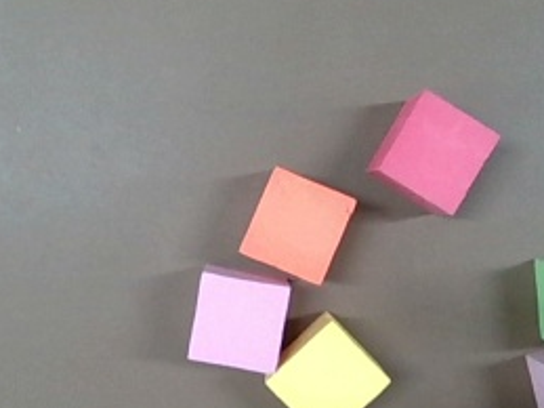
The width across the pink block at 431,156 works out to 6.2 cm.
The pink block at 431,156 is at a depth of 53.5 cm.
